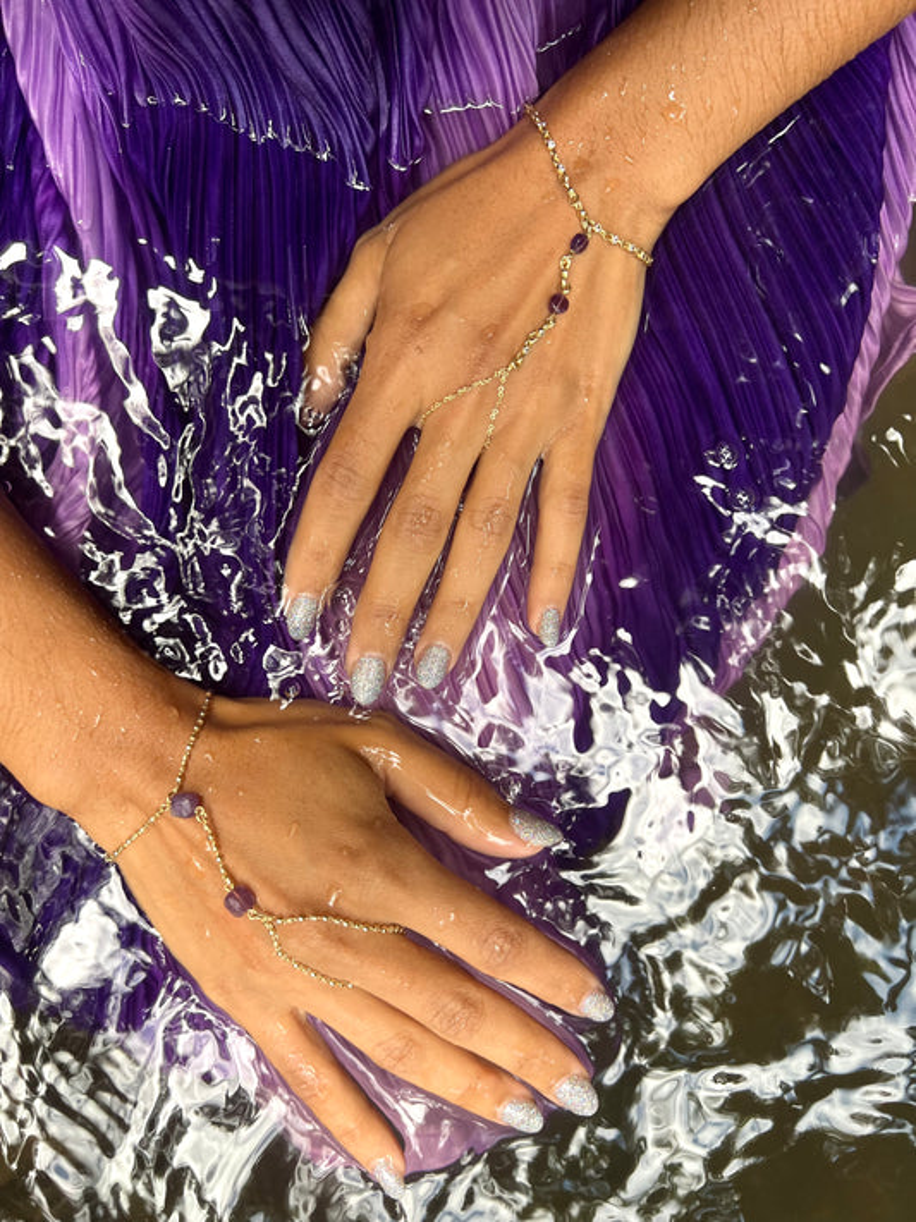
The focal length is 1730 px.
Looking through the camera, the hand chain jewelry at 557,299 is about 515 millimetres away.
